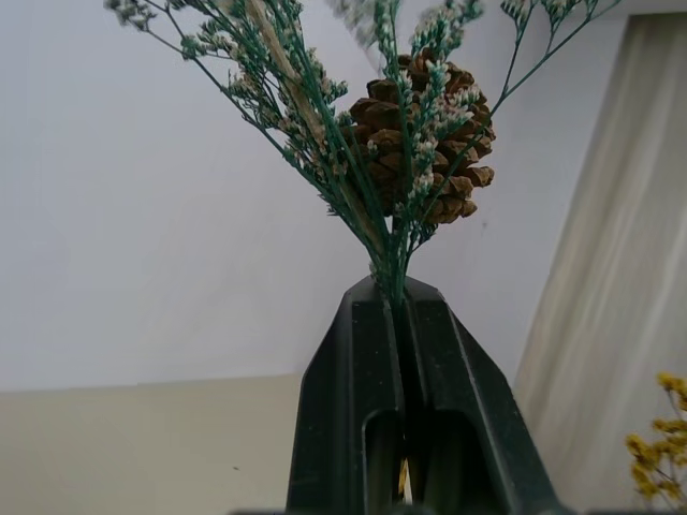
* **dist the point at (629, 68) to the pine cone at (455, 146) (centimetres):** 131
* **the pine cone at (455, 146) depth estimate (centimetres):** 9
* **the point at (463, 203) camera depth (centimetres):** 10
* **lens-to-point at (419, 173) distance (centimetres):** 9
